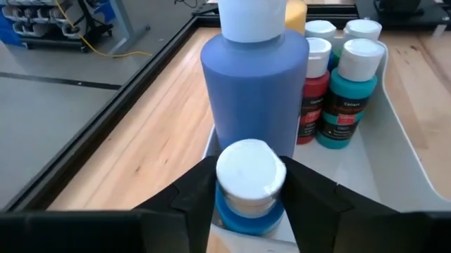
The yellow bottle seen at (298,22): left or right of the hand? right
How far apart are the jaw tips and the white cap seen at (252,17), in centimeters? 6.5
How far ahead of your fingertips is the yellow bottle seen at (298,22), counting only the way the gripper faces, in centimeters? 5.1
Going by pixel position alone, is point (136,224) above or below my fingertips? below
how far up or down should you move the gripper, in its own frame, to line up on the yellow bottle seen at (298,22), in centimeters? up: 6.9
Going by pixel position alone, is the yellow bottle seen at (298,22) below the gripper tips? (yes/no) no
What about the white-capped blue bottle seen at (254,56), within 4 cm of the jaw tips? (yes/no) no
